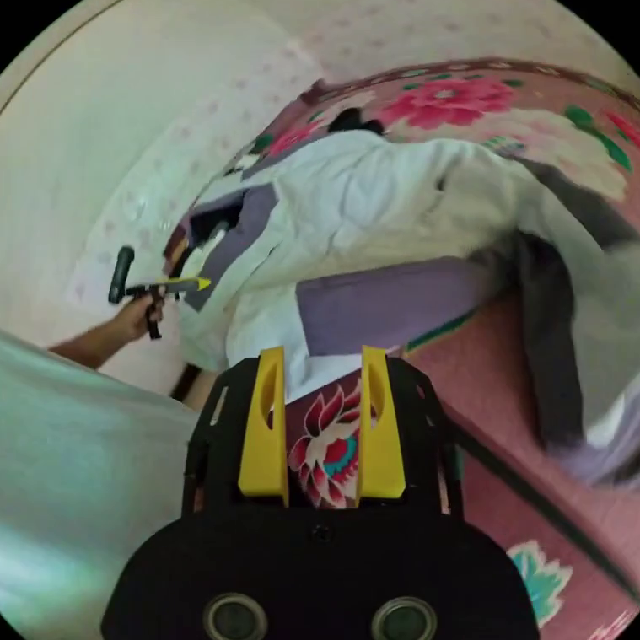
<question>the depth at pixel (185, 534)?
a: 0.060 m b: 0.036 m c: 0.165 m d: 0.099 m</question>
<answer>b: 0.036 m</answer>
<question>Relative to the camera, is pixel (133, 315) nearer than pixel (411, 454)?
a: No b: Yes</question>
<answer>a: No</answer>
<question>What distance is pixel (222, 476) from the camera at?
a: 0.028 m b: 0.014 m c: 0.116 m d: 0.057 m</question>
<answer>d: 0.057 m</answer>
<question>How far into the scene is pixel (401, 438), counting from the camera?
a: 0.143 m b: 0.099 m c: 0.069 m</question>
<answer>c: 0.069 m</answer>
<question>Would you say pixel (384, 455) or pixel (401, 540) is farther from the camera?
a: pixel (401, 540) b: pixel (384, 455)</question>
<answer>b: pixel (384, 455)</answer>
